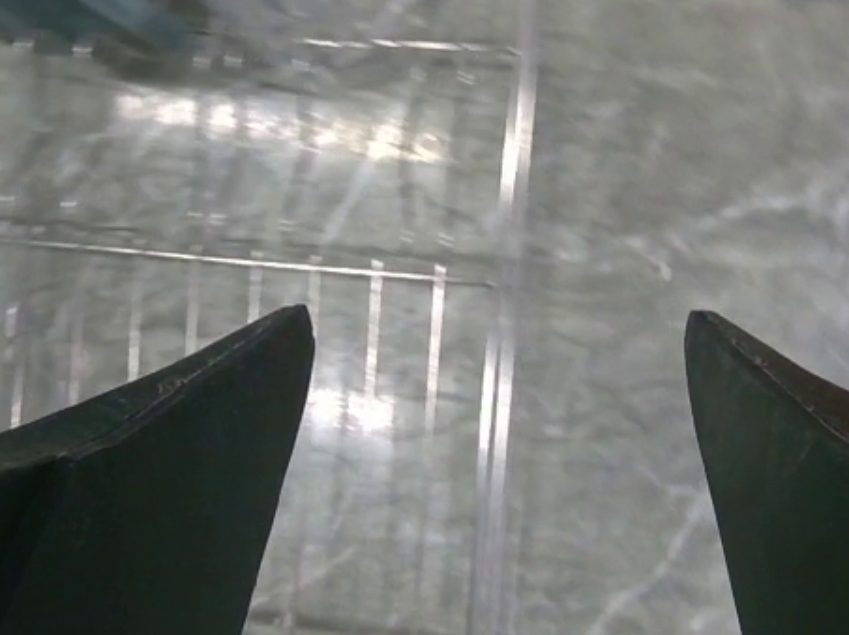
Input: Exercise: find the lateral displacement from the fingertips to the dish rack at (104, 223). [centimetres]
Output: 21.6 left
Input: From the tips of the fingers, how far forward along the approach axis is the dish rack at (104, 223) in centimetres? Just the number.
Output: 16.9
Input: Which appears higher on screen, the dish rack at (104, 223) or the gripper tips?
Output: the dish rack at (104, 223)
